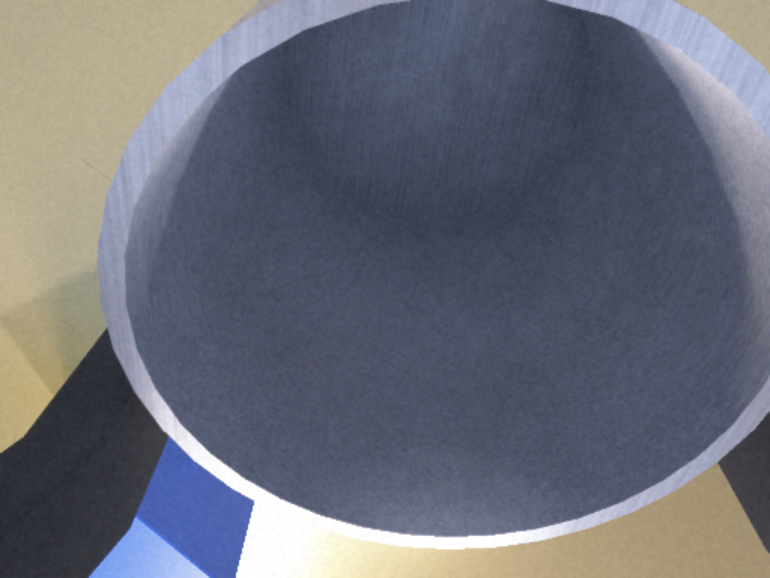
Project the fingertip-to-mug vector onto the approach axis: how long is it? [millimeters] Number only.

55

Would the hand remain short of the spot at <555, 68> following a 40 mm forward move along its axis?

yes

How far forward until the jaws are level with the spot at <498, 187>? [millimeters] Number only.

77

